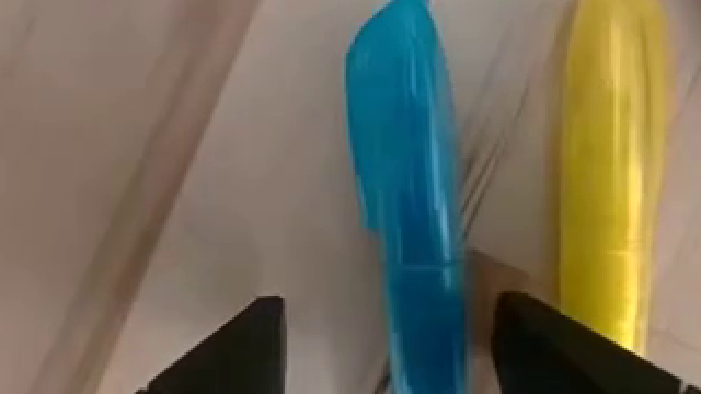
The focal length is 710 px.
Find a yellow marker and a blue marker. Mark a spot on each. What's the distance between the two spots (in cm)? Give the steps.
Yellow marker: at (618, 47), depth ≈ 9.6 cm
Blue marker: at (395, 79), depth ≈ 9.9 cm
Gap across the image ≈ 3.0 cm
Depth gap = 9.9 - 9.6 = 0.3 cm
Total distance = √(gap across the image² + depth gap²) = √(3.0² + 0.3²) = 3.0 cm
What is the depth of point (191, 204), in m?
0.112
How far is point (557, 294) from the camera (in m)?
0.108
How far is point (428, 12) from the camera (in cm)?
10.1
